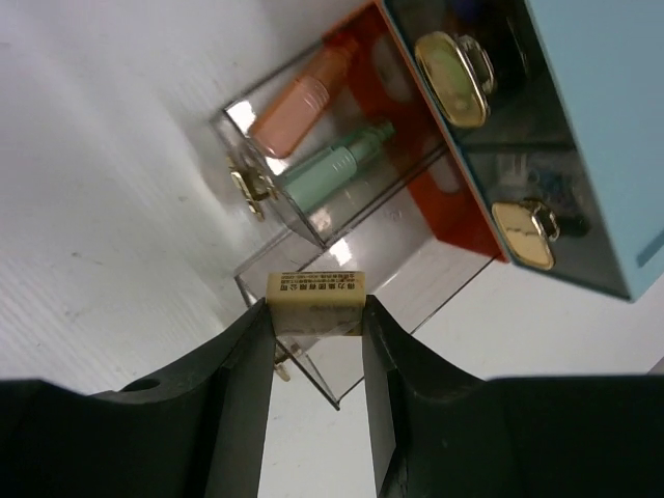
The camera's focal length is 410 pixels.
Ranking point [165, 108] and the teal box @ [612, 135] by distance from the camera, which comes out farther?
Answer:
Point [165, 108]
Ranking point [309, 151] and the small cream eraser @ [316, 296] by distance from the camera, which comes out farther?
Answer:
Point [309, 151]
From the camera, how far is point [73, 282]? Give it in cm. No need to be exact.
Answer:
22 cm
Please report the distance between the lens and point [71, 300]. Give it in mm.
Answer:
224 mm
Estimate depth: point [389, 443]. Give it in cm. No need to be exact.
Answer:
8 cm
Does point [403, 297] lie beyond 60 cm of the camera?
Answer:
No
